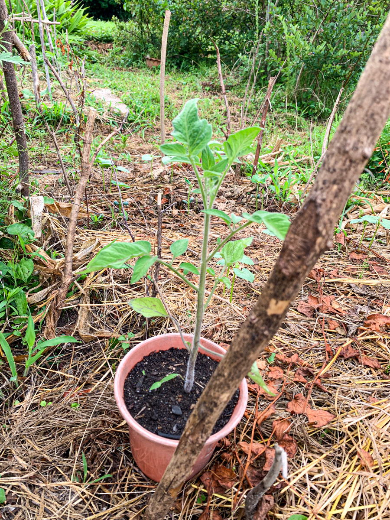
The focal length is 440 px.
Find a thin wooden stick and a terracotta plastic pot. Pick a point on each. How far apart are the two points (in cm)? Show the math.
Thin wooden stick: at (76, 211), depth ≈ 77.6 cm
Terracotta plastic pot: at (152, 443), depth ≈ 57.1 cm
Gap in the image plane ≈ 36.2 cm
Depth gap = 77.6 - 57.1 = 20.5 cm
Total distance = sqrt(gap in the image plane^2 + depth gap^2) = sqrt(36.2^2 + 20.5^2) = 41.6 cm
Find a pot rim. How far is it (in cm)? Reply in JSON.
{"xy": [164, 439], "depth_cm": 56.3}
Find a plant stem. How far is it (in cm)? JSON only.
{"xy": [199, 311], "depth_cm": 58.4}
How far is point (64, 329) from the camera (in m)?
0.809
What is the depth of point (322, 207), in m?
0.384
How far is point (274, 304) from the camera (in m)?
0.413
